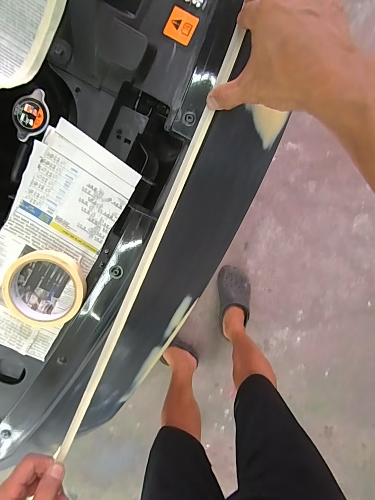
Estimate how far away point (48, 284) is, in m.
0.368
